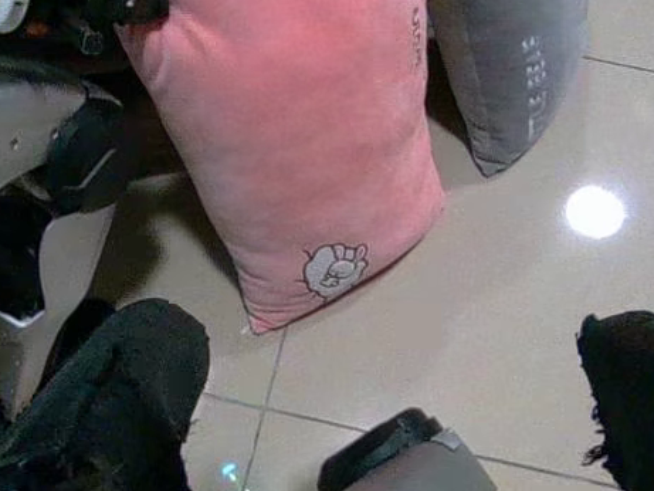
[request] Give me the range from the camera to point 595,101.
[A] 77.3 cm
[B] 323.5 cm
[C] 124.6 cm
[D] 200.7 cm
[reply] [A]
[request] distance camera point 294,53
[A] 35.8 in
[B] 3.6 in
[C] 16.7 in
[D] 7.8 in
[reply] [C]
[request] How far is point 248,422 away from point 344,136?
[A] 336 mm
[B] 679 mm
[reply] [A]
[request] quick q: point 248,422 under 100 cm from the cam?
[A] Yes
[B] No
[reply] [A]
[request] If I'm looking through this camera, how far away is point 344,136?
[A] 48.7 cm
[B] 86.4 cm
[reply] [A]
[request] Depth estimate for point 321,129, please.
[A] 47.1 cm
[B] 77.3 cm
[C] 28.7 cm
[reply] [A]
